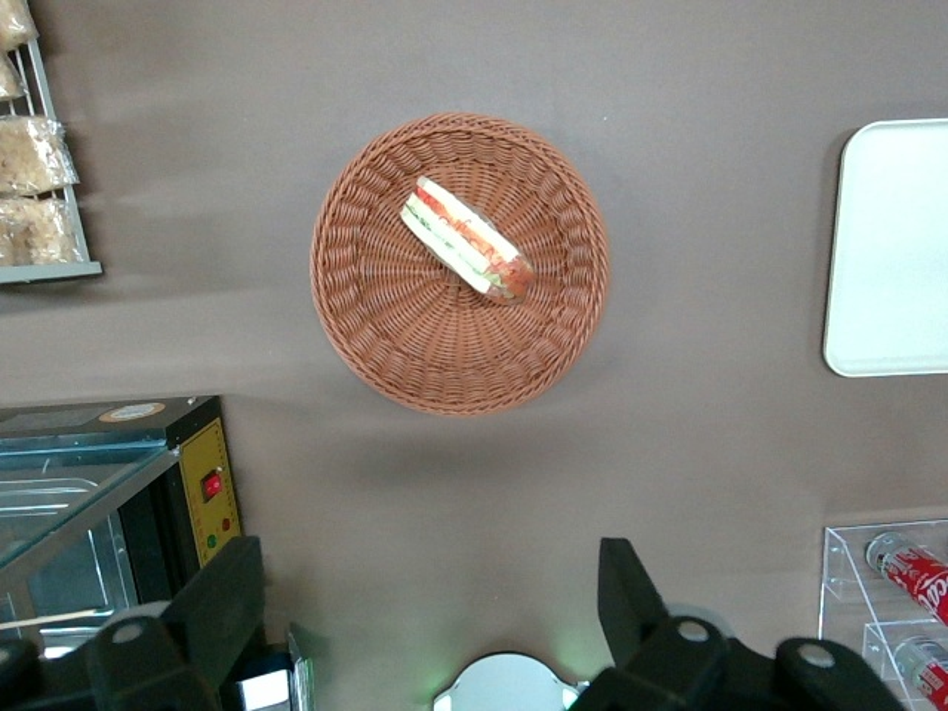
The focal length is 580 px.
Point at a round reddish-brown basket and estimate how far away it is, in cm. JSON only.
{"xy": [372, 328], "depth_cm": 61.4}
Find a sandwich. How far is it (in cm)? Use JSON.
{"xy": [467, 239], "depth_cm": 50.8}
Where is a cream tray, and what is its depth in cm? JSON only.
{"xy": [889, 252], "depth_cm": 60.8}
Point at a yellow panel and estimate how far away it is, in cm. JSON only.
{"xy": [209, 480], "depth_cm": 59.9}
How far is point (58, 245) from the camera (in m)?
0.571
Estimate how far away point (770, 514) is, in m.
0.678
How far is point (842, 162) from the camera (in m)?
0.589
